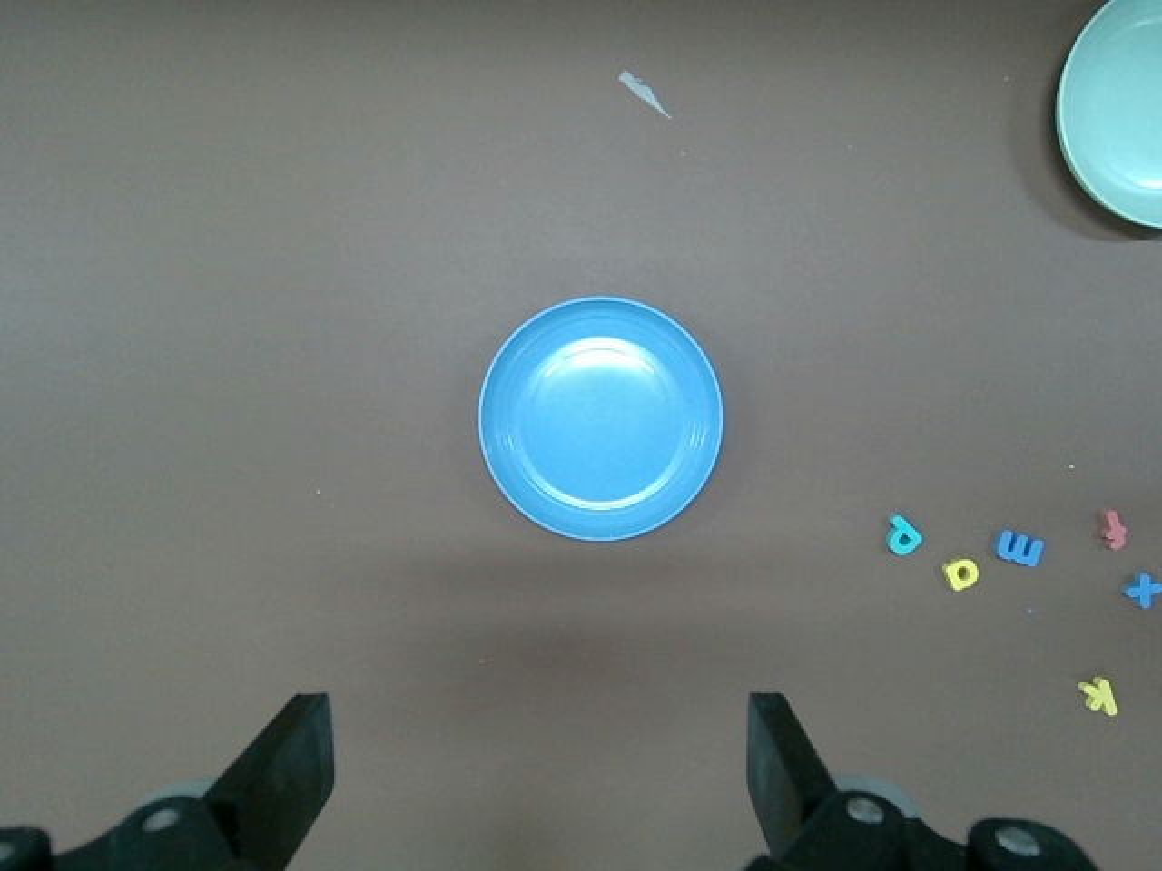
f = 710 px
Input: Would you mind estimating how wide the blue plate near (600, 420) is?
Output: 19.7 centimetres
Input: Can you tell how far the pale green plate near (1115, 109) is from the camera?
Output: 55.9 centimetres
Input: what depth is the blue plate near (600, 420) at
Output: 58.5 centimetres
